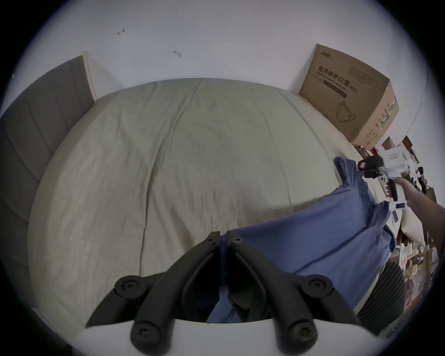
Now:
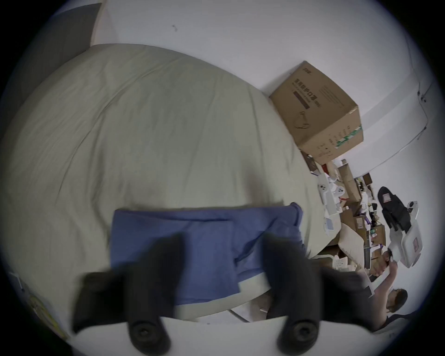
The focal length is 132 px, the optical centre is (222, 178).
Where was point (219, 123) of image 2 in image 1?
[292, 156]
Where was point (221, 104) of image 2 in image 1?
[278, 127]
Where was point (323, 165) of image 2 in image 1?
[372, 149]
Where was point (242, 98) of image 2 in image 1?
[286, 109]
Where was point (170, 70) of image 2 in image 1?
[201, 101]
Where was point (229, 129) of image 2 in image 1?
[304, 159]
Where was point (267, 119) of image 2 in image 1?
[318, 124]
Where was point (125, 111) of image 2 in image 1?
[183, 182]
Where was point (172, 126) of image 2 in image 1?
[254, 186]
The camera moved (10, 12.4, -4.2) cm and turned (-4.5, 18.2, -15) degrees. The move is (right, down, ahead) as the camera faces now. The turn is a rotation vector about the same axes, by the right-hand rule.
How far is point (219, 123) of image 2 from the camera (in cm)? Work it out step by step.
In image 1: (292, 156)
Lens distortion: too large to triangulate
Estimated depth ≈ 38.7 cm
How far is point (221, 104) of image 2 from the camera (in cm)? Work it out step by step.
In image 1: (278, 127)
Lens distortion: too large to triangulate
Estimated depth ≈ 45.4 cm
